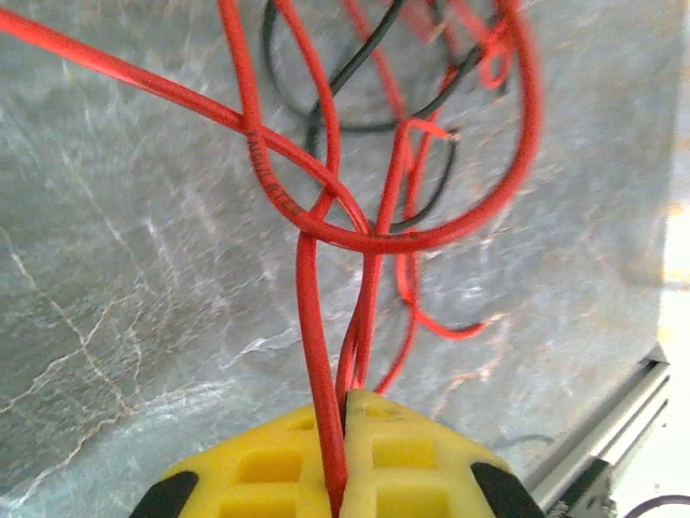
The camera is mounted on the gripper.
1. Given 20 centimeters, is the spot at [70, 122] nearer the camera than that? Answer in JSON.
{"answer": true}
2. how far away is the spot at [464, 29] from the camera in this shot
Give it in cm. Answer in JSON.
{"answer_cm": 17.3}
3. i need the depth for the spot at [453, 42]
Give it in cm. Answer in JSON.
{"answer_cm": 16.9}
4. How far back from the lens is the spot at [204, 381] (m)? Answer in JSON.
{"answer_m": 0.114}
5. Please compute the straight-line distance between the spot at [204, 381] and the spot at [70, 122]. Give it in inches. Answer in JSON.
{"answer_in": 2.8}
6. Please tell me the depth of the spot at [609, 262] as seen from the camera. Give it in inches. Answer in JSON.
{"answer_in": 12.4}
